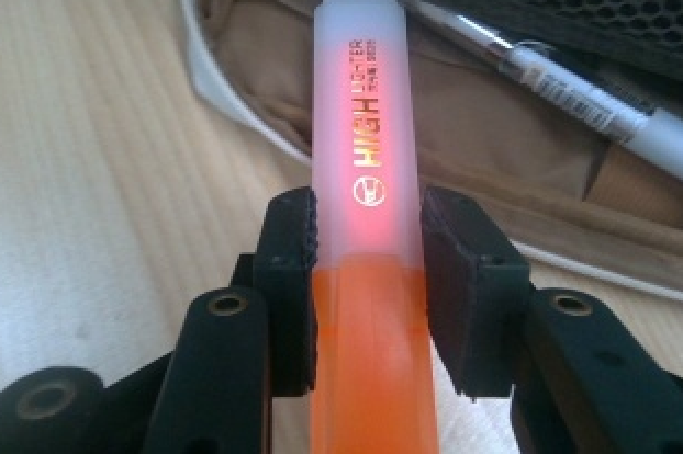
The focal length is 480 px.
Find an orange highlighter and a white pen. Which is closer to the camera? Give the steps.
Orange highlighter: pixel (374, 417), depth ≈ 7.1 cm
White pen: pixel (655, 134), depth ≈ 11.7 cm
Compare the depths: 7.1 < 11.7
Answer: orange highlighter
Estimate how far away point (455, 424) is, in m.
0.12
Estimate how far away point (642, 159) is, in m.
0.13
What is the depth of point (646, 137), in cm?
11.8
